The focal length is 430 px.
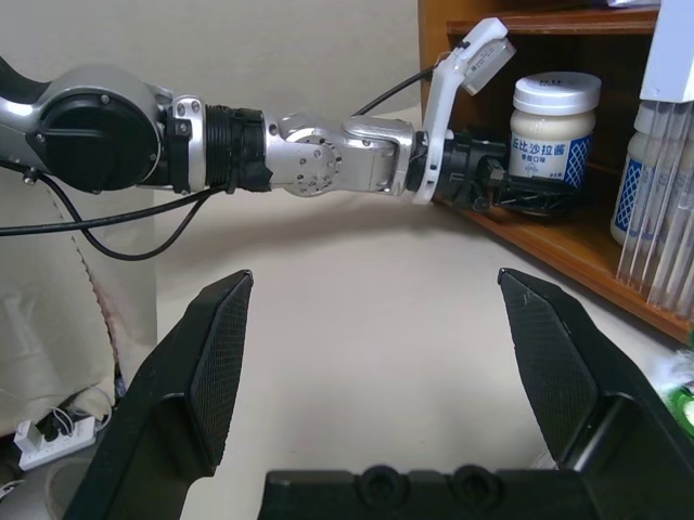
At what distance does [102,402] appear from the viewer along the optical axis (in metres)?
1.170

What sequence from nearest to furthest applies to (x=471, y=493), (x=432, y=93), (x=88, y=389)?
(x=471, y=493), (x=432, y=93), (x=88, y=389)

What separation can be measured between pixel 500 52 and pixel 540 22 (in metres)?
0.029

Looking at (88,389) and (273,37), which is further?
(88,389)

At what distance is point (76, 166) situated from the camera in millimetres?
253

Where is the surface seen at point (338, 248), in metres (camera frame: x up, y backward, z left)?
(0.009, -0.384, 0.001)

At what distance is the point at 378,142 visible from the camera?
1.030ft

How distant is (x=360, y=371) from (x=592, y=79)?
25.2 centimetres

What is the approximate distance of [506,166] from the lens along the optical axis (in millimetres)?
325

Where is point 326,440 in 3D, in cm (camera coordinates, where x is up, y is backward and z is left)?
(-9.4, -22.0, 0.7)

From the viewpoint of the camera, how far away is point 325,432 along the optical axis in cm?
22.4

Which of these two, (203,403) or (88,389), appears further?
(88,389)

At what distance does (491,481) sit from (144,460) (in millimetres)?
50

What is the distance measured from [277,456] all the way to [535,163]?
256 millimetres

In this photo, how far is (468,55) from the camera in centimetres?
28.3

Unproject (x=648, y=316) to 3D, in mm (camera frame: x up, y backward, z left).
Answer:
(-33, -241, -176)

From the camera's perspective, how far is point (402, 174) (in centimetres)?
32.1

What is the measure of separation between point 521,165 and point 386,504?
299 mm

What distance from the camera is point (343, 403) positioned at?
239mm

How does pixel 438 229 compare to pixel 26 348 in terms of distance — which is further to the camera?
pixel 26 348

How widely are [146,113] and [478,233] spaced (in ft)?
0.902

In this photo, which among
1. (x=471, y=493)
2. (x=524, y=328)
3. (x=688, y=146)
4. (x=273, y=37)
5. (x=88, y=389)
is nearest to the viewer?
(x=471, y=493)

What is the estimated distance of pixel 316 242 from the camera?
0.397 meters
